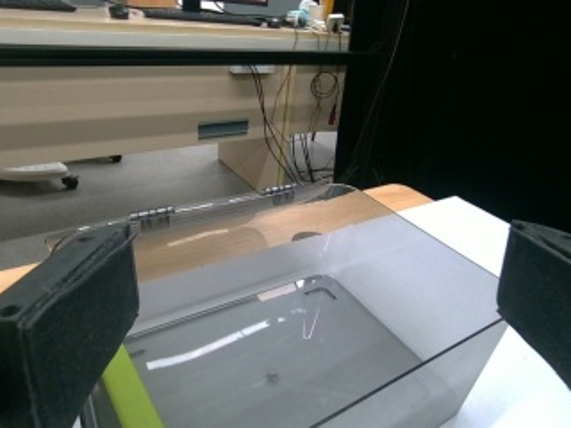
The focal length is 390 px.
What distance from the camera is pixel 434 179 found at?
148.1 cm

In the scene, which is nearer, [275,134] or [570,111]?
[570,111]

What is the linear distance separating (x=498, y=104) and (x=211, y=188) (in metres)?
1.269

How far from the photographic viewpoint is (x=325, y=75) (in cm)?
159.6

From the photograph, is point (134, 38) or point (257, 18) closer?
point (134, 38)

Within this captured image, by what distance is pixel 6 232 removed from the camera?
4.707ft

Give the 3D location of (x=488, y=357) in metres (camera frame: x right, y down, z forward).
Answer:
(0.121, 0.086, 0.233)

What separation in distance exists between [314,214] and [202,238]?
0.342ft

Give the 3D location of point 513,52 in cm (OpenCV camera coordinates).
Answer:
(65.2, -46.4, 111.6)

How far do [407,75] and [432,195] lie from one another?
0.460 metres

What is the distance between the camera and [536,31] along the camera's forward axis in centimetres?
104.4

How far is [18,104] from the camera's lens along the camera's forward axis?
1095 millimetres

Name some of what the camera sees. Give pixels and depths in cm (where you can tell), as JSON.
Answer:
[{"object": "green case", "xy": [129, 395]}, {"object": "box", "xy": [398, 304], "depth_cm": 31.7}]

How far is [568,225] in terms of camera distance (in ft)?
3.541

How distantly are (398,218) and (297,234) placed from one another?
92 mm

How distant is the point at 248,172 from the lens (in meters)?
1.982

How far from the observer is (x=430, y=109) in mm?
1419

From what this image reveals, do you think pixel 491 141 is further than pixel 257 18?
No
